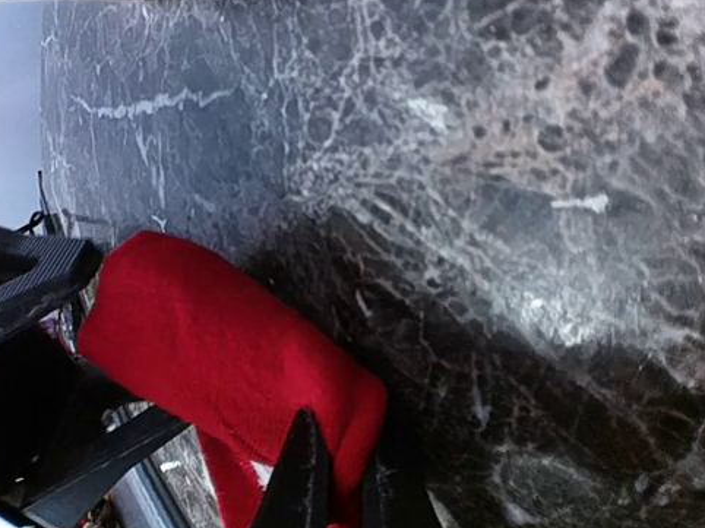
Operator: I need to know whether the red fabric at (179, 328) is less than 3 centimeters from the hand's fingertips.
Robot: No
